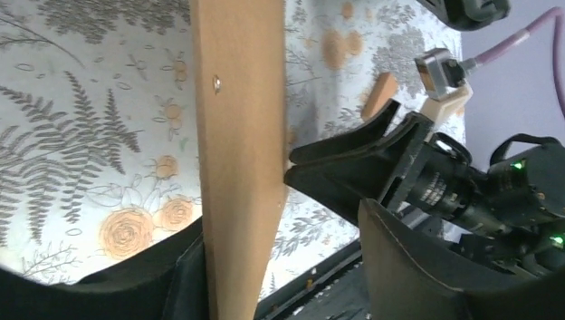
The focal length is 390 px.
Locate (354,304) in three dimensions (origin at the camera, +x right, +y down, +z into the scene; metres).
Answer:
(0.093, 0.185, 0.497)

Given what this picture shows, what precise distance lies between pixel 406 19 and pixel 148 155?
424mm

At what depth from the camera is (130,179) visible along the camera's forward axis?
29.2 centimetres

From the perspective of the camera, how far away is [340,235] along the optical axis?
472 mm

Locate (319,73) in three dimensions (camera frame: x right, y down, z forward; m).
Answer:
(0.041, -0.095, 0.426)

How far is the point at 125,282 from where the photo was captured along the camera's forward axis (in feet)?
0.23

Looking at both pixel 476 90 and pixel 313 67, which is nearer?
pixel 313 67

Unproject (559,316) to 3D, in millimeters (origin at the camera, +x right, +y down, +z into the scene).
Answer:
(27, 15, 36)

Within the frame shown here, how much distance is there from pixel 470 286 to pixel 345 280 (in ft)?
1.45

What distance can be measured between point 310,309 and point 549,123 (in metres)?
0.57

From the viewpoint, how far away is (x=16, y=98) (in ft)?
0.79

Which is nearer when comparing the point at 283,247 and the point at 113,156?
the point at 113,156

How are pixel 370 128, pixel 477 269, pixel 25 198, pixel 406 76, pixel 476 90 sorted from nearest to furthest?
pixel 477 269
pixel 25 198
pixel 370 128
pixel 406 76
pixel 476 90

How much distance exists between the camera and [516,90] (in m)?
0.70

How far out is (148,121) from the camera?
29.8 centimetres

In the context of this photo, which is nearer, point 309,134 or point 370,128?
point 370,128

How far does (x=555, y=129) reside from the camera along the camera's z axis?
2.220ft

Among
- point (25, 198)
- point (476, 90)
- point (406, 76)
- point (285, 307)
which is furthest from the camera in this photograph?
point (476, 90)

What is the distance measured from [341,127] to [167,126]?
22.0 cm

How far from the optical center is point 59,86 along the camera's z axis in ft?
0.84

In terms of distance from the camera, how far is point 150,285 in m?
0.07

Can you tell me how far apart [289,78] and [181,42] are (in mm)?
121

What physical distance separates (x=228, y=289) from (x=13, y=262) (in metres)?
0.20
